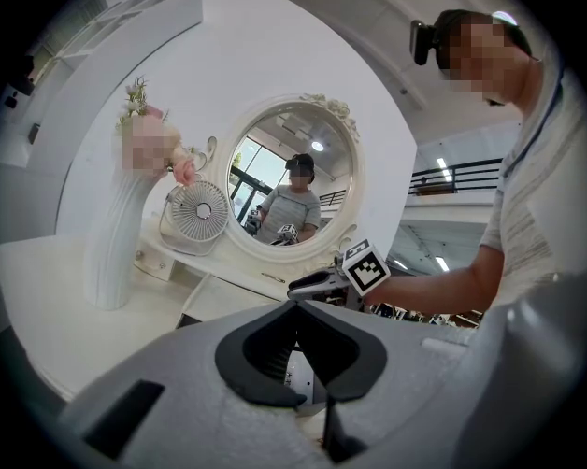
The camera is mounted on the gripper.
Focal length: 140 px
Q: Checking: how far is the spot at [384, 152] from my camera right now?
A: The spot at [384, 152] sits about 60.7 cm away.
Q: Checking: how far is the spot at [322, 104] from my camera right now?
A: The spot at [322, 104] sits about 43.8 cm away.
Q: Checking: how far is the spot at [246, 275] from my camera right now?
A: The spot at [246, 275] sits about 39.5 cm away.
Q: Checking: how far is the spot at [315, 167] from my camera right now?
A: The spot at [315, 167] sits about 53.8 cm away.
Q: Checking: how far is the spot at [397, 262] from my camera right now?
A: The spot at [397, 262] sits about 445.5 cm away.
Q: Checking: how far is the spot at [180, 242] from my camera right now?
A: The spot at [180, 242] sits about 29.7 cm away.
